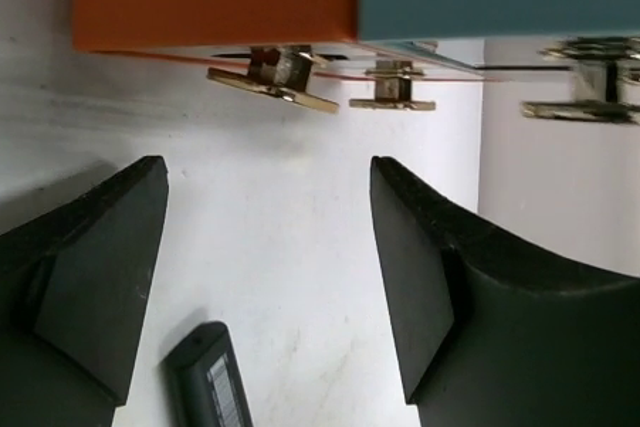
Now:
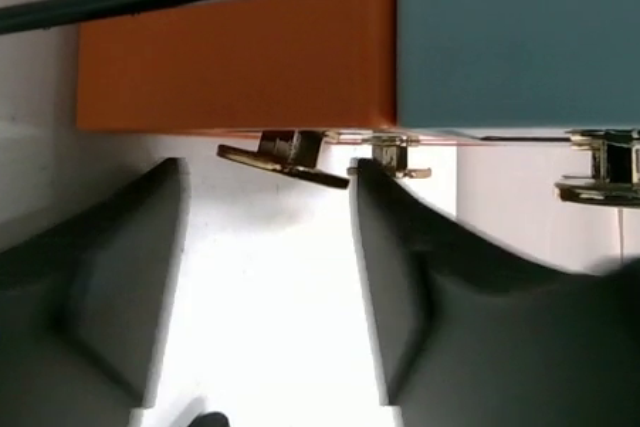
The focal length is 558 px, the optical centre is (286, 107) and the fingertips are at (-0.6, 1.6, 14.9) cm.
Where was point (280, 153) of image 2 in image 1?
[267, 76]
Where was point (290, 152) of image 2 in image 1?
[275, 75]
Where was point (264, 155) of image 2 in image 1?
[251, 77]
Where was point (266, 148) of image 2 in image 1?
[254, 72]
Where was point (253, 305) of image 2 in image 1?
[257, 228]
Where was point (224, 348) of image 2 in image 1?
[227, 265]
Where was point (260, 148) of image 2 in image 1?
[249, 72]
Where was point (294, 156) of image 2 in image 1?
[282, 81]
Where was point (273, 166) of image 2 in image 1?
[259, 88]
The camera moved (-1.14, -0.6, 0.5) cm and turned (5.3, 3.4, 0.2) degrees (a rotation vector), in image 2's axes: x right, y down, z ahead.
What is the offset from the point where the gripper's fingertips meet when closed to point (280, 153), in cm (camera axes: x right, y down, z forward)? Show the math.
Match in image 1: (267, 76)
Lens distortion: small
With the camera's turn undone = (267, 76) rotated by (-5.3, -3.4, -0.2) degrees = (234, 128)
Parallax in x = 234 - 280 = -46 px
Pixels from centre = 234 - 286 = -52 px
Depth = (focal length * move right - pixels from centre * move ahead) / parallax = (558 * (-1.14) - (-52) * 0.5) / (-46) = (-636.12 - (-26)) / (-46) = -610.12 / (-46) = 13.3 cm
Right of the camera = (x - centre x) * depth / focal length = (280 - 286) * 13.3 / 558 = -0.1 cm
Down from the camera = (y - centre y) * depth / focal length = (153 - 107) * 13.3 / 558 = 1.1 cm
From the fingertips = (right, down, depth) - fingertips = (-0.1, 1.1, 13.3) - (-0.6, 1.6, 14.9) = (0.5, -0.5, -1.6) cm
Would the fingertips close on that exact spot? maybe
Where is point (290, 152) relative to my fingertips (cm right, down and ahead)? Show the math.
Match in image 1: (275, 75)
Lens distortion: small
With the camera's turn undone = (275, 75) rotated by (-5.3, -3.4, -0.2) degrees = (242, 127)
Parallax in x = 242 - 290 = -48 px
Pixels from centre = 242 - 286 = -44 px
Depth = (focal length * move right - pixels from centre * move ahead) / parallax = (558 * (-1.14) - (-44) * 0.5) / (-48) = (-636.12 - (-22)) / (-48) = -614.12 / (-48) = 12.8 cm
Right of the camera = (x - centre x) * depth / focal length = (290 - 286) * 12.8 / 558 = 0.1 cm
Down from the camera = (y - centre y) * depth / focal length = (152 - 107) * 12.8 / 558 = 1.0 cm
From the fingertips = (right, down, depth) - fingertips = (0.1, 1.0, 12.8) - (-0.6, 1.6, 14.9) = (0.7, -0.6, -2.1) cm
Would the fingertips close on that exact spot? no
